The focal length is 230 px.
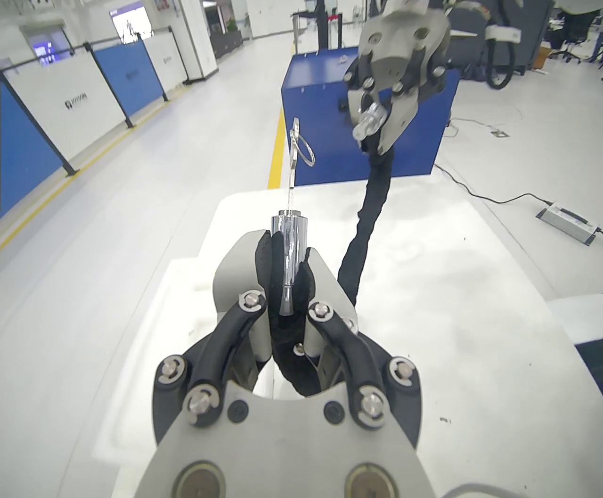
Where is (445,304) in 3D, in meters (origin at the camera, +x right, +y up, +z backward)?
(0.240, -0.078, -0.336)

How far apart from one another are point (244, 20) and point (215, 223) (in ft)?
26.143

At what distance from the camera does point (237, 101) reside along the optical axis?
3.525 m

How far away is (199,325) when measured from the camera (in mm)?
334

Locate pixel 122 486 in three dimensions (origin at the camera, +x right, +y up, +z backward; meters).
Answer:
(-0.192, -0.269, -0.229)

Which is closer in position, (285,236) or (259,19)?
(285,236)

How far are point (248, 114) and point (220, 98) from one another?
1274 millimetres

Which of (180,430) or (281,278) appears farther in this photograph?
(281,278)

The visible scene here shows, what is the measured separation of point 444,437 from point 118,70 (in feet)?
16.585

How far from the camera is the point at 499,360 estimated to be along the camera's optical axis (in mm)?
273

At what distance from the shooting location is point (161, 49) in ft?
13.491

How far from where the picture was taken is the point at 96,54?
2.813 m

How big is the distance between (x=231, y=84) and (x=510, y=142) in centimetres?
475.8

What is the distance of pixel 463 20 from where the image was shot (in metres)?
2.699

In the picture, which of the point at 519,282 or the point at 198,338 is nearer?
the point at 198,338

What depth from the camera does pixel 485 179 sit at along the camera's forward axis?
59.66 inches

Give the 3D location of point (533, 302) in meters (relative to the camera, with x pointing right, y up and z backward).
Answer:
(0.371, -0.075, -0.315)

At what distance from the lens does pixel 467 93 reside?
2.685m

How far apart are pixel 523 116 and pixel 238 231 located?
130.26 inches

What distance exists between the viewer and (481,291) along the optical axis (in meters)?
0.342

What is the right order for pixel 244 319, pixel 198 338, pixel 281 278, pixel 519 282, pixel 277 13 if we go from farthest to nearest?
1. pixel 277 13
2. pixel 519 282
3. pixel 198 338
4. pixel 281 278
5. pixel 244 319

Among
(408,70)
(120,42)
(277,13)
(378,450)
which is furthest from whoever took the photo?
(277,13)

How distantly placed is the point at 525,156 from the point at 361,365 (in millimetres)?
2562
